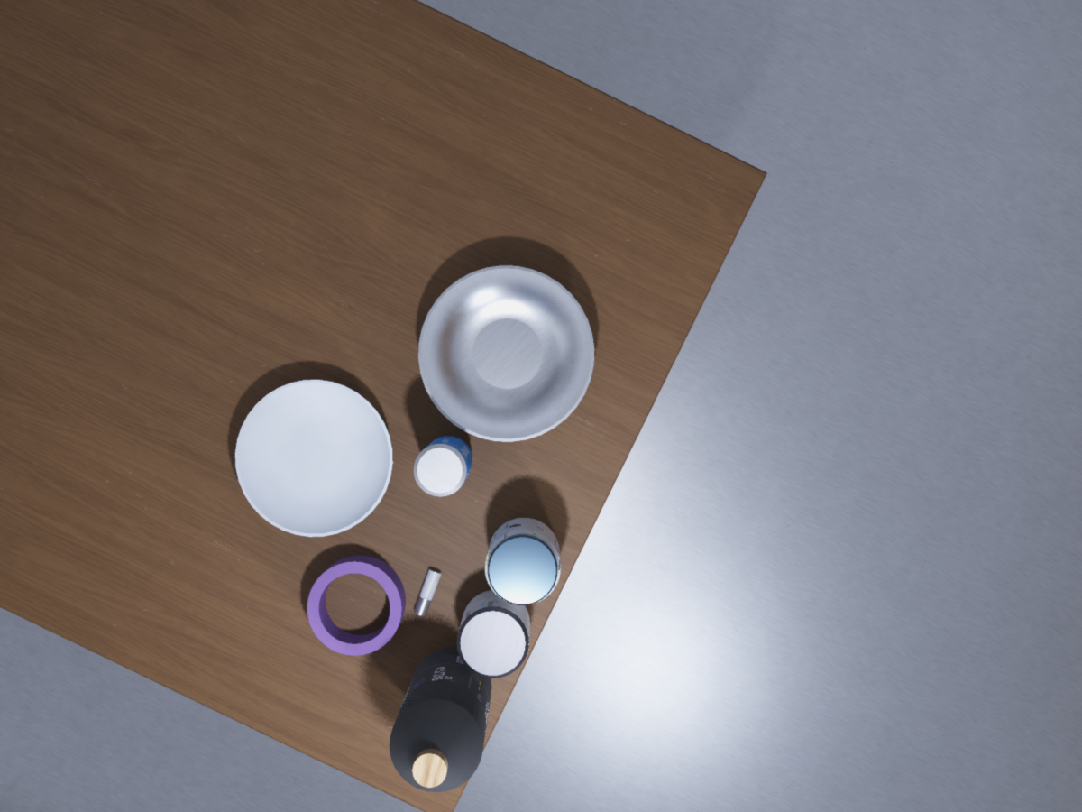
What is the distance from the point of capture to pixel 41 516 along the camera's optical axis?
156.0cm

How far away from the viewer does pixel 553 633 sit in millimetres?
2416

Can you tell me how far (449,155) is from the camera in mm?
1544

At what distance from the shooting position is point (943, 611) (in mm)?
2414

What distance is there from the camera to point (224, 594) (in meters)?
1.564

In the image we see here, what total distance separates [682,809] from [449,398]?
1.185 meters

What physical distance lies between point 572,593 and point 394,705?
0.871 meters

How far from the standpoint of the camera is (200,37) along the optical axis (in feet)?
5.050

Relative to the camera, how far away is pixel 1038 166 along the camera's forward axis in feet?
7.821

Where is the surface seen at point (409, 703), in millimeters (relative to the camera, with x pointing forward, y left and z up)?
(1355, 125, -282)

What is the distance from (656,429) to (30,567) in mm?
1137

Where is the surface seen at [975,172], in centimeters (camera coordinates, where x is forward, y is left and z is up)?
(238.4, -72.6, 39.0)

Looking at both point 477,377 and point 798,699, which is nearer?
point 477,377

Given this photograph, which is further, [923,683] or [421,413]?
[923,683]

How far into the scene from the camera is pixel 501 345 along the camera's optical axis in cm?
154.9

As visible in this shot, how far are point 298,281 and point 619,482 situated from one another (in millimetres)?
979
